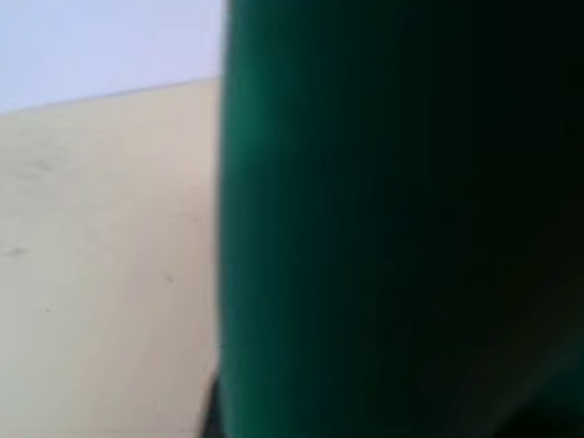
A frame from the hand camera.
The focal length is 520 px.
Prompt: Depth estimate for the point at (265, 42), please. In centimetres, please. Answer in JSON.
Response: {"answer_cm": 5.9}

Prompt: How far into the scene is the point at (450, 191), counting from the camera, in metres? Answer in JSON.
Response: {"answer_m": 0.057}

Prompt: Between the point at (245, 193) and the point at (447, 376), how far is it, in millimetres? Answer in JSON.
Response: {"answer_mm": 32}

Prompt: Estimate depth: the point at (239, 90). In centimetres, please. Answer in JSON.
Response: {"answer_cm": 6.3}

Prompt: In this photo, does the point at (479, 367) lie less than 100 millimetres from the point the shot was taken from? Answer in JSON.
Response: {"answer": true}

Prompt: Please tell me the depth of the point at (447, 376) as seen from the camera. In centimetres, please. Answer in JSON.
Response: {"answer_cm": 5.9}

